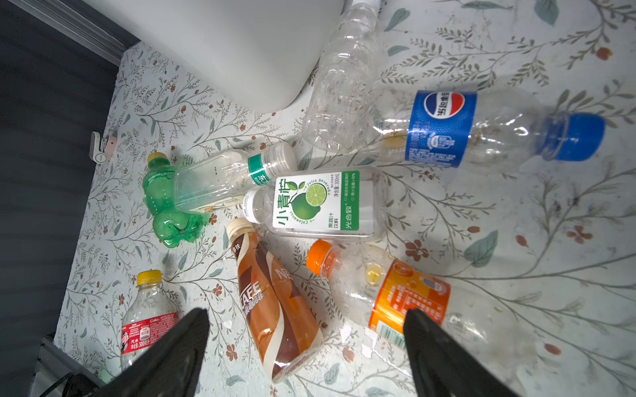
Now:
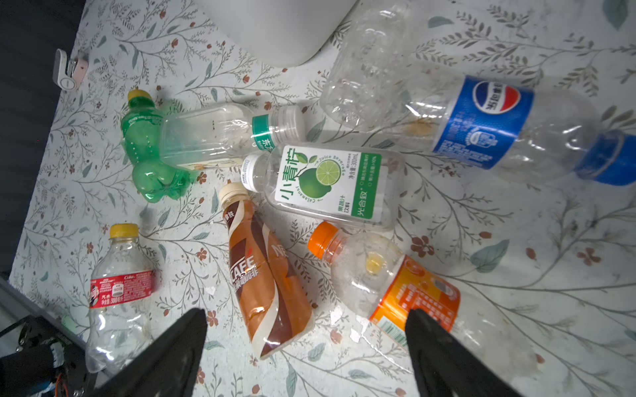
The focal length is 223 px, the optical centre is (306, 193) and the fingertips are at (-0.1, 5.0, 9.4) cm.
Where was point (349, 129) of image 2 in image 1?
[334, 153]
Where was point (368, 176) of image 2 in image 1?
[350, 191]
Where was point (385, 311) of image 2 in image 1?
[379, 315]
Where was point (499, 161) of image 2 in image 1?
[464, 158]
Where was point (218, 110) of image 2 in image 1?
[219, 158]
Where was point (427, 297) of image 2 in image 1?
[416, 295]
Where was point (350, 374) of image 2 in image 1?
[367, 393]
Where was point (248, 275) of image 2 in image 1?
[255, 299]
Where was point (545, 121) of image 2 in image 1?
[490, 116]
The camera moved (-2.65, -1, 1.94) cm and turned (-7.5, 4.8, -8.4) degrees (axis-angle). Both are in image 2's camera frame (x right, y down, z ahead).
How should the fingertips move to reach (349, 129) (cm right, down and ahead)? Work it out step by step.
Match in image 1: (334, 153)
Lens distortion: small
With the camera's turn undone = (334, 153) rotated by (7.5, -4.8, 8.4) degrees = (324, 126)
Parallax in x = 324 - 349 = -25 px
Pixels from centre = 324 - 306 = 18 px
Depth = (focal length * move right - pixels from centre * move ahead) / parallax = (223 * (-2.65) - 18 * 1.94) / (-25) = (-590.95 - 34.92) / (-25) = -625.87 / (-25) = 25.0 cm
Right of the camera ~ 4.8 cm
Down from the camera ~ -6.8 cm
Offset = (right, down, depth) - fingertips = (4.8, -6.8, 25.0) - (-0.1, 5.0, 9.4) = (4.9, -11.8, 15.6) cm
Between the fingers? no
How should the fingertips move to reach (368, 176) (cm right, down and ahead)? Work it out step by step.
Match in image 1: (350, 191)
Lens distortion: small
With the camera's turn undone = (350, 191) rotated by (7.5, -4.8, 8.4) degrees = (333, 167)
Parallax in x = 333 - 368 = -35 px
Pixels from centre = 333 - 306 = 27 px
Depth = (focal length * move right - pixels from centre * move ahead) / parallax = (223 * (-2.65) - 27 * 1.94) / (-35) = (-590.95 - 52.38) / (-35) = -643.33 / (-35) = 18.4 cm
Right of the camera = (x - centre x) * depth / focal length = (368 - 306) * 18.4 / 223 = 5.1 cm
Down from the camera = (y - centre y) * depth / focal length = (176 - 193) * 18.4 / 223 = -1.4 cm
Offset = (right, down, depth) - fingertips = (5.1, -1.4, 18.4) - (-0.1, 5.0, 9.4) = (5.2, -6.4, 9.0) cm
Between the fingers? no
